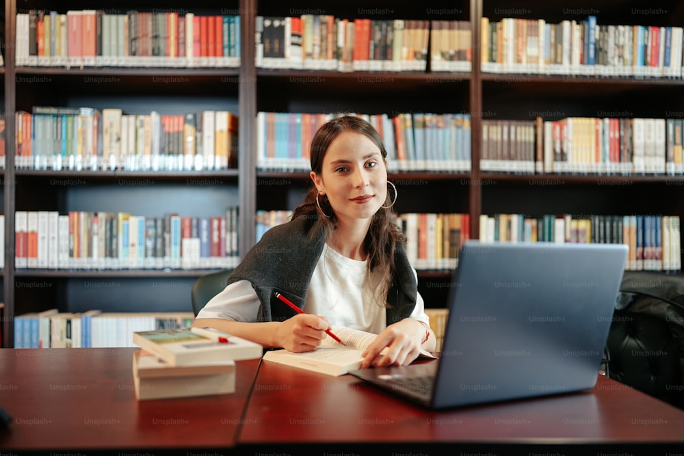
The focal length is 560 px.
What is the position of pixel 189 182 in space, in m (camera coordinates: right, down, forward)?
(-0.77, -0.23, 2.84)

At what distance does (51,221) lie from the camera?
2.54 m

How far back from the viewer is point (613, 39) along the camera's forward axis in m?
2.63

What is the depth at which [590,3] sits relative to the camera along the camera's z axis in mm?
2842

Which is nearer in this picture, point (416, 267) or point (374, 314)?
point (374, 314)

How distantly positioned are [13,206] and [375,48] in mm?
1770

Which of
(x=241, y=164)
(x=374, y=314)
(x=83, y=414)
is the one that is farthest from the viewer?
(x=241, y=164)

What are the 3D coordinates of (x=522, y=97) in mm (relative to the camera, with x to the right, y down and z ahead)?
(940, -681, 2945)

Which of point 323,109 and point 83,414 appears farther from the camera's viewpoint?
point 323,109

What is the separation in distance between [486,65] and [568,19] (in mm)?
755

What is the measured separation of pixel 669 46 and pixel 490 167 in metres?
1.03

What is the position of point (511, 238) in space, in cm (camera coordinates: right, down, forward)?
(79, 5, 263)

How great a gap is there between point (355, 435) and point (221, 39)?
7.26 ft

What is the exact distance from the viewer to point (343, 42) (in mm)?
2557

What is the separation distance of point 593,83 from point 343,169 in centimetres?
168

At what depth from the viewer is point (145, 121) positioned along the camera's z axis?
8.35ft

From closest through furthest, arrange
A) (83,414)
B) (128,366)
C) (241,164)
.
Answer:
(83,414) → (128,366) → (241,164)

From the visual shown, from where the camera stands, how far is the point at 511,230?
2.63 m

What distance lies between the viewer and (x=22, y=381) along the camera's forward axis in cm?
101

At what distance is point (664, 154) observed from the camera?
2658 millimetres

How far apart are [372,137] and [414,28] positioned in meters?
1.12

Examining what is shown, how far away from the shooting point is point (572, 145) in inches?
104

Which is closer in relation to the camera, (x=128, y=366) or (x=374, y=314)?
(x=128, y=366)
